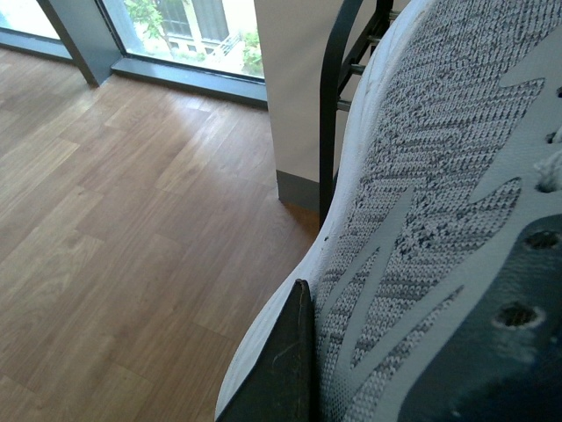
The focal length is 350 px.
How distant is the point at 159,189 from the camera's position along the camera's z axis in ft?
3.10

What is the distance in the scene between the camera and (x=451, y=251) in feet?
0.22

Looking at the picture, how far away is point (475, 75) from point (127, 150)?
1.10m

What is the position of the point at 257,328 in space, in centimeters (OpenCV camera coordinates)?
(-0.8, 4.2, 13.1)

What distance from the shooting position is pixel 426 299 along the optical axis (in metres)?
0.06

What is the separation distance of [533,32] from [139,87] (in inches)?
53.88

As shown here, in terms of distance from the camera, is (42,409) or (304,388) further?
(42,409)

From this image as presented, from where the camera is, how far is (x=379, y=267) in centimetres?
7.7

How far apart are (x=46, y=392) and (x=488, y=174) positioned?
82.0 centimetres

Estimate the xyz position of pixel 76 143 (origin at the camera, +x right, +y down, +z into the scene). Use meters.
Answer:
(-0.642, -0.226, 1.099)

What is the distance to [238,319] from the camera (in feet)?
2.27

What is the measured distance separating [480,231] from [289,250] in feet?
2.39

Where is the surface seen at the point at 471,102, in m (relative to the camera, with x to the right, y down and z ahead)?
(0.048, -0.028, 0.088)

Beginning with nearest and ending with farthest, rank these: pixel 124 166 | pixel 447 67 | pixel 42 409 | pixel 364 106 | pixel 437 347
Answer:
pixel 437 347, pixel 447 67, pixel 364 106, pixel 42 409, pixel 124 166

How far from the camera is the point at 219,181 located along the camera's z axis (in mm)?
943

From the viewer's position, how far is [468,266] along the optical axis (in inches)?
2.41

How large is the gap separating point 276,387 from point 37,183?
3.889 feet

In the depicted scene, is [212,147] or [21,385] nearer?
[21,385]

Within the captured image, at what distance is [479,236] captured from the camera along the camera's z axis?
64 millimetres

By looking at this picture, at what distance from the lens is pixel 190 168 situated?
3.228ft

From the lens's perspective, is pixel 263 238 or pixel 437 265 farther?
pixel 263 238

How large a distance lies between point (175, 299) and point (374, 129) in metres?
0.70

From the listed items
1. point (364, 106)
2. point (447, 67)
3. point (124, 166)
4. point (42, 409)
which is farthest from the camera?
point (124, 166)
